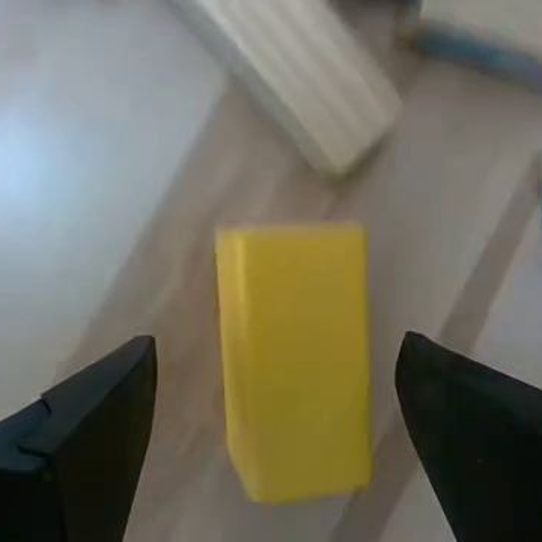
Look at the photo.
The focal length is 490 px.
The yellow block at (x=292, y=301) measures 3.1 centimeters across.
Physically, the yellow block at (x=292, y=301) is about 5.7 centimeters in length.
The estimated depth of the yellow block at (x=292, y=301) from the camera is 10.2 centimeters.
